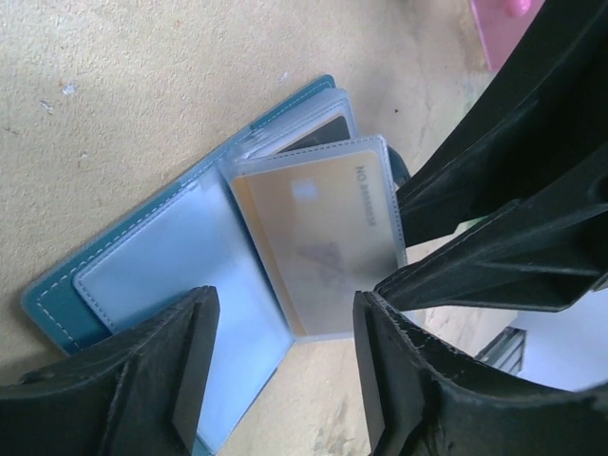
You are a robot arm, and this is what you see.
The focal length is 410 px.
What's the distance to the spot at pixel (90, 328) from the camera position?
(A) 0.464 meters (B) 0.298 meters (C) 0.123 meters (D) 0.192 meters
C
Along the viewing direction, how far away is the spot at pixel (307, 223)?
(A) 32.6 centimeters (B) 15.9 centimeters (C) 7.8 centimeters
B
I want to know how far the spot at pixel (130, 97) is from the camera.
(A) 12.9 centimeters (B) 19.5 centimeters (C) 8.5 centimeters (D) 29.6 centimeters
A
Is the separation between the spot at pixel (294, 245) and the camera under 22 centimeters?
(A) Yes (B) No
A
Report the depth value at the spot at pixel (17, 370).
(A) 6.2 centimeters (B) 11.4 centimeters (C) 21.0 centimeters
B
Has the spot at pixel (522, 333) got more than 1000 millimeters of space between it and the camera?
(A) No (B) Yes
A
